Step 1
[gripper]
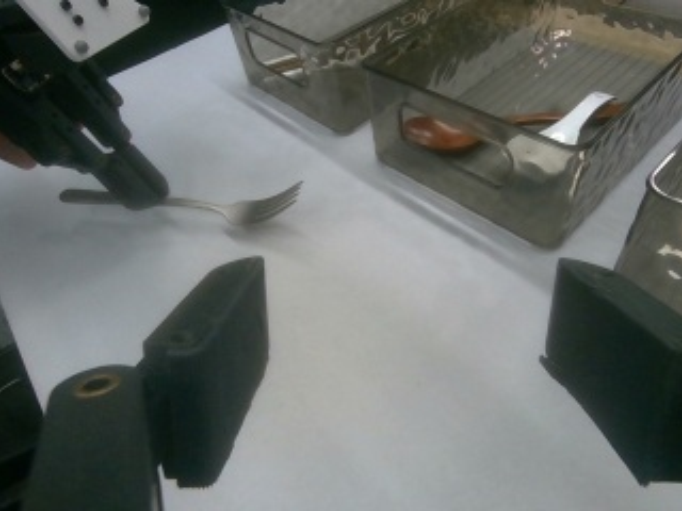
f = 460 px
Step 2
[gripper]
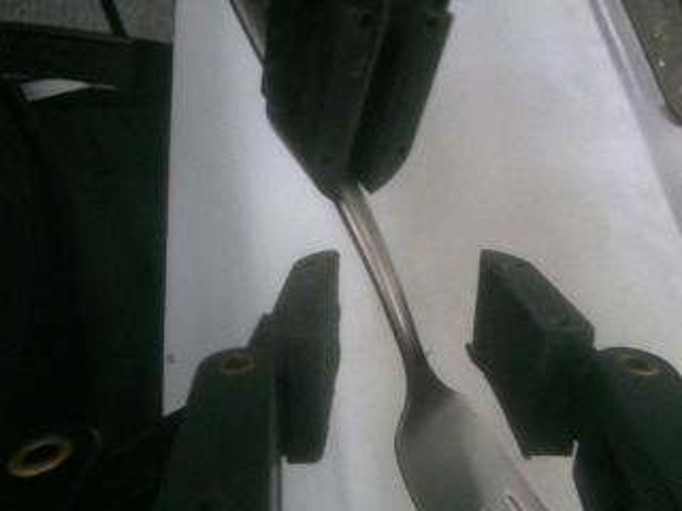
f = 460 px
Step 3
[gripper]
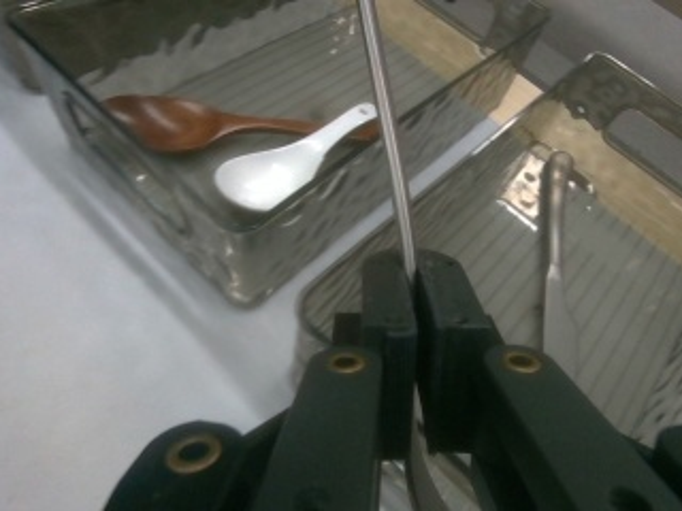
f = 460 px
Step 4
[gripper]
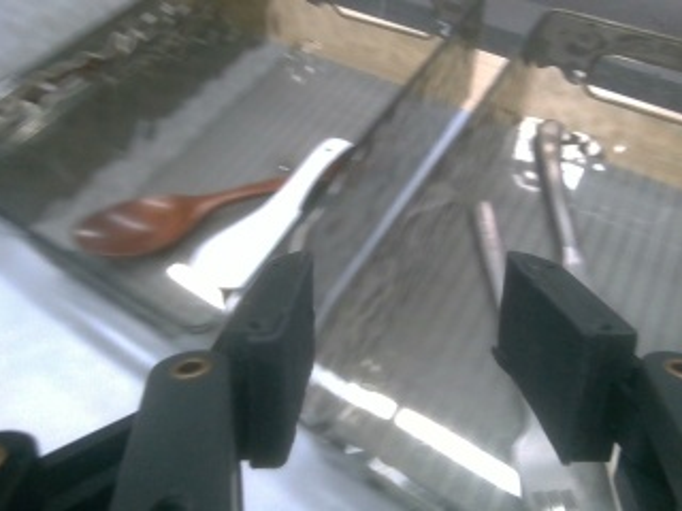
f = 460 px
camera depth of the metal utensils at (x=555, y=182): 10.8 inches
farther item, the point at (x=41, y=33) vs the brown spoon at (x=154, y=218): the point at (x=41, y=33)
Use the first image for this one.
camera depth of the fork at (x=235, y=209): 12.9 inches
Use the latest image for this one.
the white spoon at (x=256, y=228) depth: 10.2 inches
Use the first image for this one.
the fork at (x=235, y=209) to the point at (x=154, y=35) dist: 16.1 inches
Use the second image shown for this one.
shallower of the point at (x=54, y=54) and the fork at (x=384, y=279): the fork at (x=384, y=279)
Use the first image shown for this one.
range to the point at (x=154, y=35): 23.8 inches
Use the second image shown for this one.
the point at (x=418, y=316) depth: 7.0 inches
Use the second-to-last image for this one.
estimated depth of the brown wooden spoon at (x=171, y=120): 10.3 inches
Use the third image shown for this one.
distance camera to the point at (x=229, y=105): 11.9 inches
